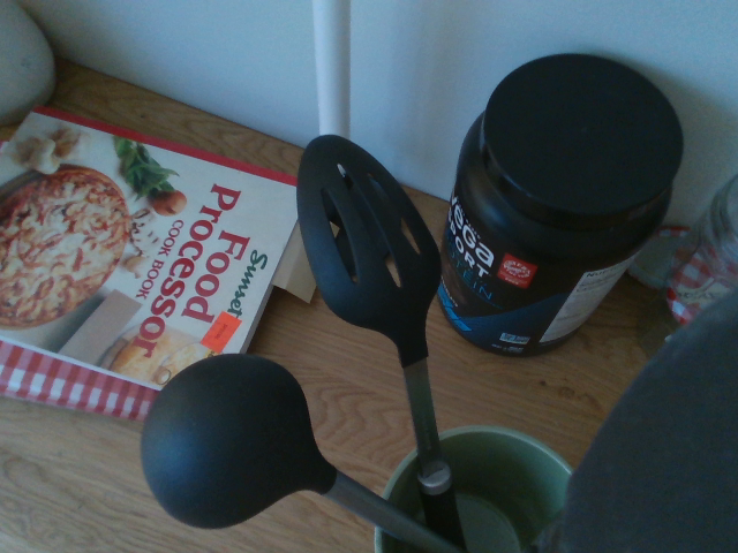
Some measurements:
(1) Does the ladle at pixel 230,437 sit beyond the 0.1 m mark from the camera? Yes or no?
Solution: yes
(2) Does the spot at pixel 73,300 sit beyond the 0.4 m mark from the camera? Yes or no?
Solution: yes
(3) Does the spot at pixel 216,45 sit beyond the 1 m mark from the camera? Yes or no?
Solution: no
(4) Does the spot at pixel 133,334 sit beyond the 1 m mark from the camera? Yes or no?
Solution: no
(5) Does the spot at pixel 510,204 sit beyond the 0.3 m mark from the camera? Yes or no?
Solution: yes
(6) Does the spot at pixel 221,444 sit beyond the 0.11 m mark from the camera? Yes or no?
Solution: yes
